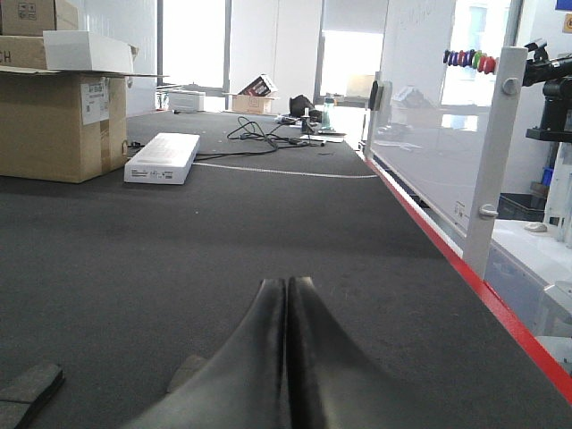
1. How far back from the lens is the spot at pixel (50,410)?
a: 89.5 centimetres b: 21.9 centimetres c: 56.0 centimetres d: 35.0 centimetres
d
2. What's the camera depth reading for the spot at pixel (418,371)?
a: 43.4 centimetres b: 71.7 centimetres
a
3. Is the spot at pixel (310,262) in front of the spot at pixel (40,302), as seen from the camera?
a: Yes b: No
b
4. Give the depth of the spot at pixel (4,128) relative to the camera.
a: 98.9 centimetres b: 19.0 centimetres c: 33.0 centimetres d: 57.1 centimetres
a
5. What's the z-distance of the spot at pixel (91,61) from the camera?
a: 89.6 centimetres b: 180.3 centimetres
a
